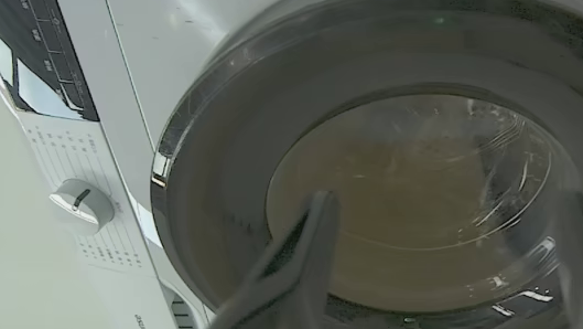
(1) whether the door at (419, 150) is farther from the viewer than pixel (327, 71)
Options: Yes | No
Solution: Yes
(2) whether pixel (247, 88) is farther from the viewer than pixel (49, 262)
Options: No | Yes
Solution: No
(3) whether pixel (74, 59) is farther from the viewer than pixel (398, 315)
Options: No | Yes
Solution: No
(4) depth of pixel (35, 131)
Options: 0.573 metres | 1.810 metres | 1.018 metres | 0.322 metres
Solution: 0.573 metres
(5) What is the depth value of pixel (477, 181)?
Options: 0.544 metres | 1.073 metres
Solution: 0.544 metres
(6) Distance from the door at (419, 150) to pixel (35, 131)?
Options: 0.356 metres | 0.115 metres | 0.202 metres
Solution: 0.356 metres
